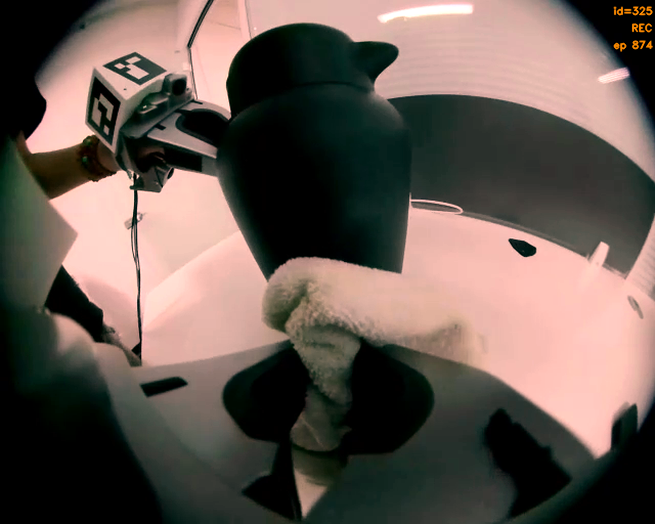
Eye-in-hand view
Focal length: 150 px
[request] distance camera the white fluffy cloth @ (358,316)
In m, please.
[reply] roughly 0.076 m
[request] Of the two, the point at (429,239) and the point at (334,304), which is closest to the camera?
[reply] the point at (334,304)
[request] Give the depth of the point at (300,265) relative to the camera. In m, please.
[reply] roughly 0.085 m
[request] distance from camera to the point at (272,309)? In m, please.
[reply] roughly 0.086 m
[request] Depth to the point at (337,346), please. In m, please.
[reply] roughly 0.079 m
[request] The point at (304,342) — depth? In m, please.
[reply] roughly 0.077 m
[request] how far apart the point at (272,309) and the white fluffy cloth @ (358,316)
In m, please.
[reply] roughly 0.049 m
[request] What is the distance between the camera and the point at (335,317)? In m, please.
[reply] roughly 0.075 m
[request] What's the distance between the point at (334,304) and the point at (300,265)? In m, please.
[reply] roughly 0.029 m
